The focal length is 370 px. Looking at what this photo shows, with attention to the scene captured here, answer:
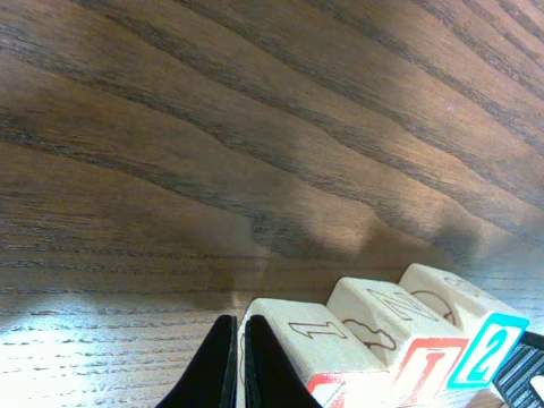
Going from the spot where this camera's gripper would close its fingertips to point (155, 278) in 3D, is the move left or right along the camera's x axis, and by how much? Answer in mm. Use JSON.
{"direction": "left", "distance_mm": 19}

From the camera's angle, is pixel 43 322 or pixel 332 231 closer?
pixel 43 322

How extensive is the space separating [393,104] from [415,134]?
0.01 m

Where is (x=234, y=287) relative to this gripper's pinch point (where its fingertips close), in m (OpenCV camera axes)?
(-0.001, -0.011, 0.007)

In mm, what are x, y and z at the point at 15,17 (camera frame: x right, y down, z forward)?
(-43, -31, 57)

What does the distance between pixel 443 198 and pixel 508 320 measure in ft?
0.14

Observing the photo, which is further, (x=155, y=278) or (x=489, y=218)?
(x=489, y=218)

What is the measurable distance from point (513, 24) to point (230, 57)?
0.308 feet

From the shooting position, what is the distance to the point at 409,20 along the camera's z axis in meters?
0.10

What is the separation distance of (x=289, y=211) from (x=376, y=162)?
3.1 centimetres

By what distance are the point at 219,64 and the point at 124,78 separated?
0.02m

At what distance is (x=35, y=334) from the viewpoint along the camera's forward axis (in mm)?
78

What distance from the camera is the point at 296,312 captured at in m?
0.11

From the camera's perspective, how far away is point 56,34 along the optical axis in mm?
61

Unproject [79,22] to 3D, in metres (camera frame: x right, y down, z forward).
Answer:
(-0.034, -0.032, 0.062)

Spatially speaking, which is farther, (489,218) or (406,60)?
(489,218)

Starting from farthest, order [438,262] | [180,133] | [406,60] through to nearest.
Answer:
[438,262]
[406,60]
[180,133]

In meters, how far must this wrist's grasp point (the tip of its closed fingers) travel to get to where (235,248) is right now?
0.02

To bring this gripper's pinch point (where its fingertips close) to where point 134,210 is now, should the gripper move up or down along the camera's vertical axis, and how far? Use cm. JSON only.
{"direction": "up", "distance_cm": 3.3}

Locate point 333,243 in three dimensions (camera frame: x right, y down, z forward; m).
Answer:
(0.019, 0.012, 0.115)

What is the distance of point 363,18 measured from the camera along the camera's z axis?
3.57 inches

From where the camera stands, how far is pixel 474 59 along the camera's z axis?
115mm

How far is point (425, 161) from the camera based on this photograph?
12.1 centimetres

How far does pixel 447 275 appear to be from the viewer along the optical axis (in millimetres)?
140

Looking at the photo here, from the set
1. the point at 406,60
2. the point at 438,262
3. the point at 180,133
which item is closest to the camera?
the point at 180,133

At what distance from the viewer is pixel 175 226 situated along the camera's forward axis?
0.09m

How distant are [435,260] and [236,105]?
0.10m
